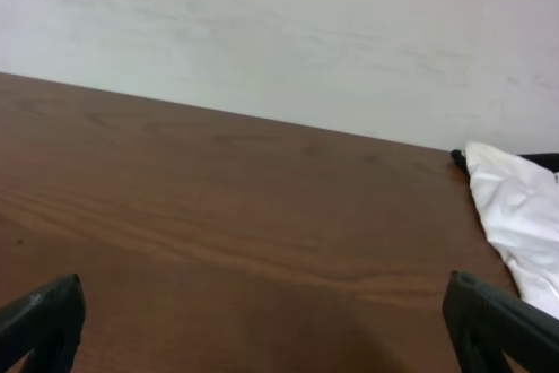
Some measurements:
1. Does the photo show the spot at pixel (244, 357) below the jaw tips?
Yes.
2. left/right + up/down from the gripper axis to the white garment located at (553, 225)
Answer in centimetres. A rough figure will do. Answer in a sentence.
To line the gripper up with the white garment located at (553, 225) in its own frame, it should move 31cm to the right and 14cm down.
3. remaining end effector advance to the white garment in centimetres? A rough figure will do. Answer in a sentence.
Measured along the approach axis, the fingertips are short of the white garment by 25cm.
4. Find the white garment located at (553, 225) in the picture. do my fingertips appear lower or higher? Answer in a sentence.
In the picture, the fingertips appear lower than the white garment located at (553, 225).
